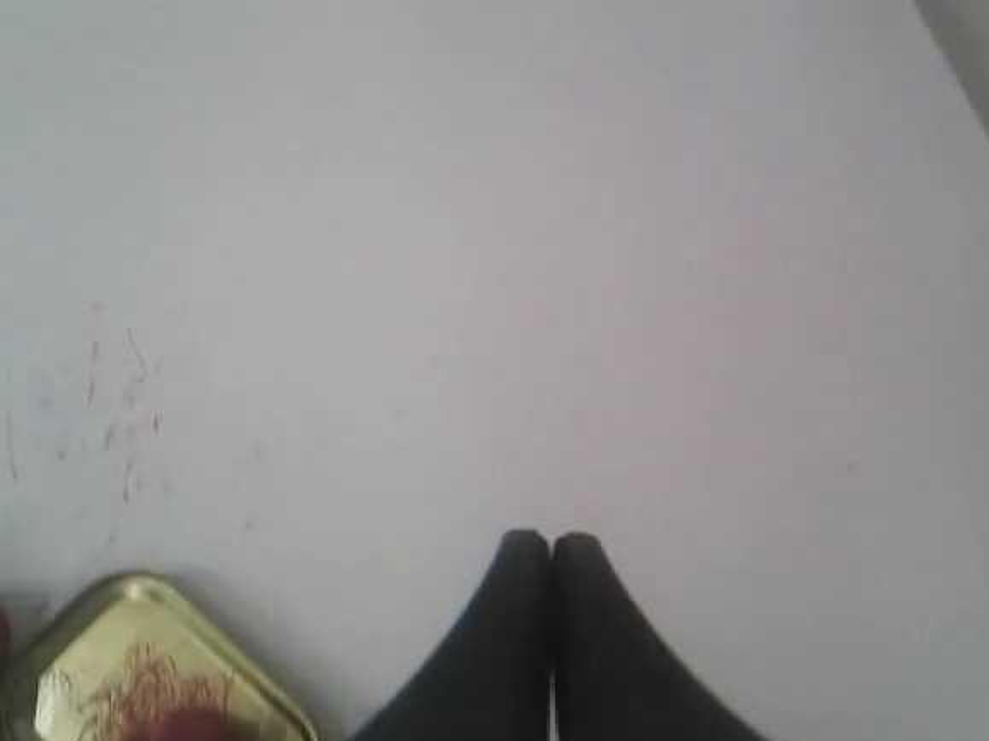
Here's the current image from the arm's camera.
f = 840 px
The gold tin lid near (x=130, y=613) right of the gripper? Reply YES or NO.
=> NO
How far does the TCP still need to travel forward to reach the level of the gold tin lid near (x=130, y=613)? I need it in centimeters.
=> 19.9 cm
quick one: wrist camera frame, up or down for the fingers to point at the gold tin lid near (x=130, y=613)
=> down
